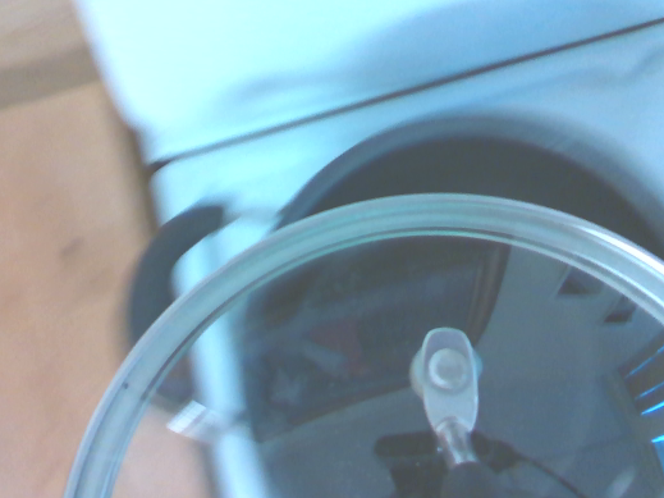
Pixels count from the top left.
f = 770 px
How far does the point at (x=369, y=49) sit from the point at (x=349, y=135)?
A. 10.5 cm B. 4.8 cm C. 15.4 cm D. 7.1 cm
B
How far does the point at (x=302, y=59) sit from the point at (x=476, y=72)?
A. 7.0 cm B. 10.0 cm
B
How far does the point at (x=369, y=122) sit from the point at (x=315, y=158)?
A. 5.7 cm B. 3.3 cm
B
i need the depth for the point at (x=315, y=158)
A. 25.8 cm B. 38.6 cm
B
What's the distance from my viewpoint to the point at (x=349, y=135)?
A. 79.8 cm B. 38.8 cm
B
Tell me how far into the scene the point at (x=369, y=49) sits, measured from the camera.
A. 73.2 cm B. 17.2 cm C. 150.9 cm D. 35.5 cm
D
